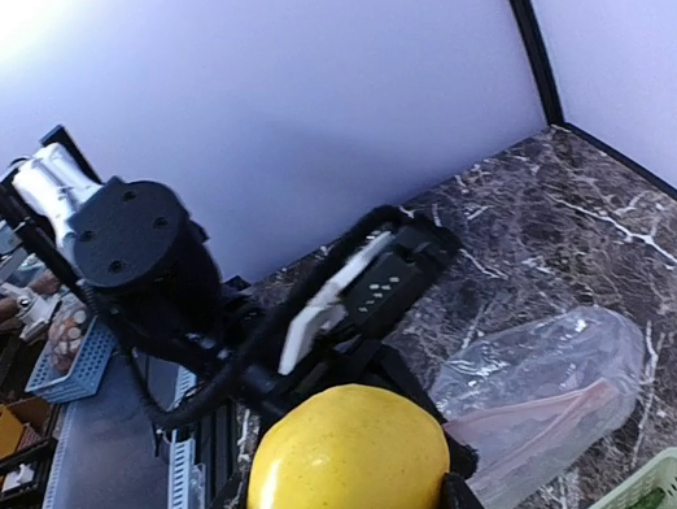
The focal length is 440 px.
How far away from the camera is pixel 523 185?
0.677m

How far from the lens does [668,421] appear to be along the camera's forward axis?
0.322 m

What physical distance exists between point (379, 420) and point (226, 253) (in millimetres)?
799

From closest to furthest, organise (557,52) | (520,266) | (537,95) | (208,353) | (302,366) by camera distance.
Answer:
1. (302,366)
2. (208,353)
3. (520,266)
4. (557,52)
5. (537,95)

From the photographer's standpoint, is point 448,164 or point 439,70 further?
point 448,164

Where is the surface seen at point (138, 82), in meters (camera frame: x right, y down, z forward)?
(-0.332, -0.287, 0.651)

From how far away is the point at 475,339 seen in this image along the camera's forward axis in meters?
0.514

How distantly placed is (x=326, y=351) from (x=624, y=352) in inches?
14.44

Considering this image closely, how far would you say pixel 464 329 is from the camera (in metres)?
0.534

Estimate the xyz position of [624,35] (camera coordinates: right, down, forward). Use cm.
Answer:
(39.3, -30.6, 47.7)

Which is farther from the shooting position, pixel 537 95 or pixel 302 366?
pixel 537 95

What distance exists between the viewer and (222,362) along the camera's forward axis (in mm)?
222

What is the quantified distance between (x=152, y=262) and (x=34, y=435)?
1643mm

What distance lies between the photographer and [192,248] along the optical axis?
193mm

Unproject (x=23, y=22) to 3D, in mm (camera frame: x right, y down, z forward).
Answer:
(-523, -389, 544)

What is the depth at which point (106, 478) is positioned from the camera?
62.2 centimetres

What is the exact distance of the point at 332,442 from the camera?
8.4 cm

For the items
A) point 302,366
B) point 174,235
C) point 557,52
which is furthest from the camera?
point 557,52

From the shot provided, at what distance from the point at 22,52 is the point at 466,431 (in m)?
0.825

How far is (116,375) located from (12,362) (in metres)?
3.250

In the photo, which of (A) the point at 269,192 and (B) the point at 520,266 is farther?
(A) the point at 269,192

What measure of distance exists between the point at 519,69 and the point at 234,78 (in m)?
0.523

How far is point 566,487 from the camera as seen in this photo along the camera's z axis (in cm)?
33.5
